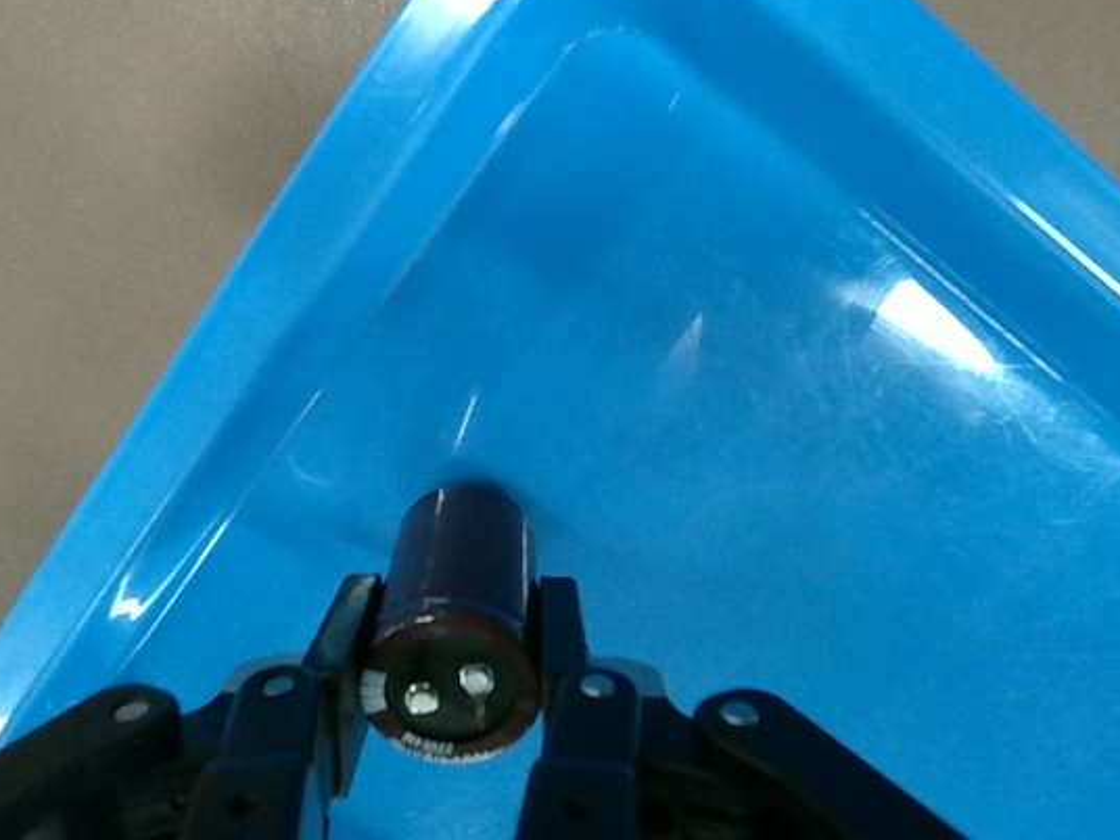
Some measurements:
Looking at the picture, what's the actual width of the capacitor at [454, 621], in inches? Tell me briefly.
The real-world width of the capacitor at [454, 621] is close to 1.0 in.
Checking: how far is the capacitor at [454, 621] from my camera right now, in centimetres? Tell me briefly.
Along the camera's viewing axis, the capacitor at [454, 621] is 12.7 cm out.
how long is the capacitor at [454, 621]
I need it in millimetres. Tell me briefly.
The estimate for the length of the capacitor at [454, 621] is 52 mm.
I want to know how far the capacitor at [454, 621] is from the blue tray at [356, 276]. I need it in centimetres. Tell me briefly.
From the capacitor at [454, 621] to the blue tray at [356, 276] it is 6.2 cm.
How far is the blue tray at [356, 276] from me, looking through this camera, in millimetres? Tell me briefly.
The estimated depth of the blue tray at [356, 276] from the camera is 146 mm.
